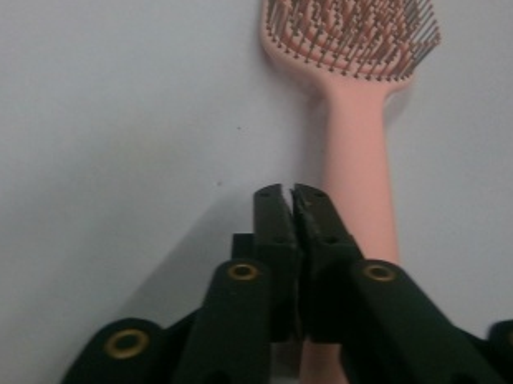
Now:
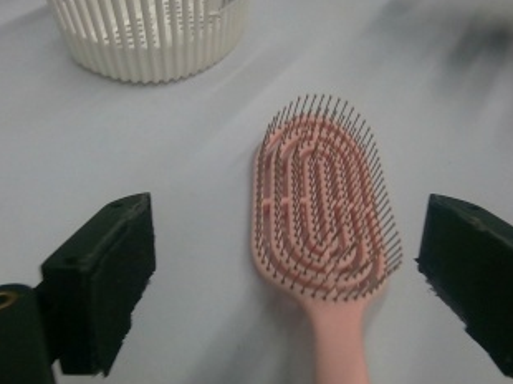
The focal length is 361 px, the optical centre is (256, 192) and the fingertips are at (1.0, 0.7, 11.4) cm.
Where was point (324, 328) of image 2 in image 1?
[341, 101]
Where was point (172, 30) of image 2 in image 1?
out of view
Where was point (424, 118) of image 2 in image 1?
out of view
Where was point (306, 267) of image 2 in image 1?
[324, 47]
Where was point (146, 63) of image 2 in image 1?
out of view
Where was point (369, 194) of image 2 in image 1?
out of view
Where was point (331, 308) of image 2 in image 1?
[351, 84]
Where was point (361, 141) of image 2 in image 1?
out of view
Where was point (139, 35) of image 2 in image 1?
out of view
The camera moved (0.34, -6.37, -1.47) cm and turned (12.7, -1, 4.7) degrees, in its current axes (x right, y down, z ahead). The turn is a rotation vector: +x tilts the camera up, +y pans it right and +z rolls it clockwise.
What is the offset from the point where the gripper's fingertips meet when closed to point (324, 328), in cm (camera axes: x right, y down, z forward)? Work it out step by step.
Match in image 1: (341, 101)
Lens distortion: small
Corrected for the turn = (341, 101) rotated by (-12.7, 1, -4.7) degrees = (341, 176)
Shift in y = 176 - 328 = -152 px
Pixels from centre = 176 - 192 = -16 px
Depth = (focal length * move down - pixels from centre * move ahead) / shift = (361 * (-6.37) - (-16) * (-1.47)) / (-152) = (-2299.57 - 23.52) / (-152) = -2323.09 / (-152) = 15.3 cm
Right of the camera = (x - centre x) * depth / focal length = (324 - 256) * 15.3 / 361 = 2.9 cm
Down from the camera = (y - centre y) * depth / focal length = (328 - 192) * 15.3 / 361 = 5.8 cm
Offset = (right, down, depth) - fingertips = (2.9, 5.8, 15.3) - (1.0, 0.7, 11.4) = (1.9, 5.1, 3.9) cm
Between the fingers? no
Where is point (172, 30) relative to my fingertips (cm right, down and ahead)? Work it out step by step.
Match in image 1: out of view, so can't triangulate
Depth by eye: about 22.4 cm
Right of the camera = (x - centre x) * depth / focal length = (172 - 256) * 22.4 / 361 = -5.2 cm
Down from the camera = (y - centre y) * depth / focal length = (30 - 192) * 22.4 / 361 = -10.1 cm
Offset = (right, down, depth) - fingertips = (-5.2, -10.1, 22.4) - (1.0, 0.7, 11.4) = (-6.2, -10.8, 11.0) cm
Between the fingers? no
